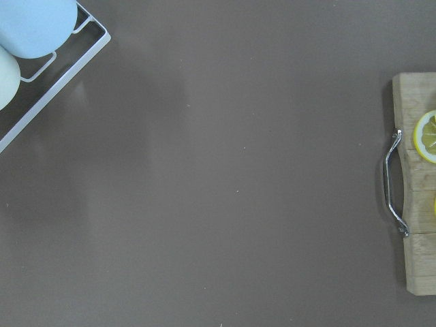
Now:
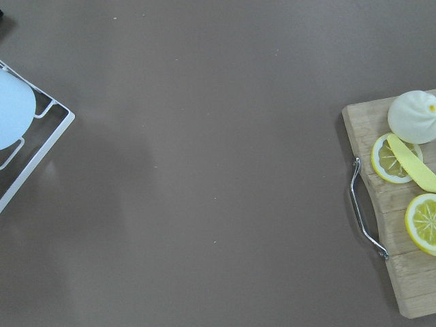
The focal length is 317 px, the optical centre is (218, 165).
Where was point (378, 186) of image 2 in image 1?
[414, 162]
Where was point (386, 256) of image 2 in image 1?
[406, 233]
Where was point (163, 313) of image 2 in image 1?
[177, 250]
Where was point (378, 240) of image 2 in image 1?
[401, 216]
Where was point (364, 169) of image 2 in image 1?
[403, 143]
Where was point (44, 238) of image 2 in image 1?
[67, 159]
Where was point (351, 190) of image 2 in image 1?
[385, 162]
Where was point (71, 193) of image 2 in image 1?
[98, 118]
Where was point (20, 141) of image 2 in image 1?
[52, 55]
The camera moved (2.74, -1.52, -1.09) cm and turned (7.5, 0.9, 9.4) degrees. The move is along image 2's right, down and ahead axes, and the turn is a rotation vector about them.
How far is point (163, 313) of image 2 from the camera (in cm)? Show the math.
Match in image 1: (177, 250)
Lens distortion: small
With the camera's turn undone = (177, 250) rotated by (-7.5, -0.9, -9.4) degrees = (189, 303)
Parallax in x = 189 - 163 = 26 px
Pixels from centre = 189 - 218 = -29 px
Depth = (focal length · move right - pixels from centre · move ahead) / parallax = (317 · 2.74 - (-29) · (-1.09)) / 26 = (868.58 - 31.61) / 26 = 836.97 / 26 = 32.2 cm
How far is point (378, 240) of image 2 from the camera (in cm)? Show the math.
Match in image 1: (401, 216)
Lens distortion: small
With the camera's turn undone = (401, 216) rotated by (-7.5, -0.9, -9.4) degrees = (408, 228)
Parallax in x = 408 - 378 = 30 px
Pixels from centre = 408 - 218 = 190 px
Depth = (focal length · move right - pixels from centre · move ahead) / parallax = (317 · 2.74 - 190 · (-1.09)) / 30 = (868.58 - (-207.1)) / 30 = 1075.68 / 30 = 35.9 cm
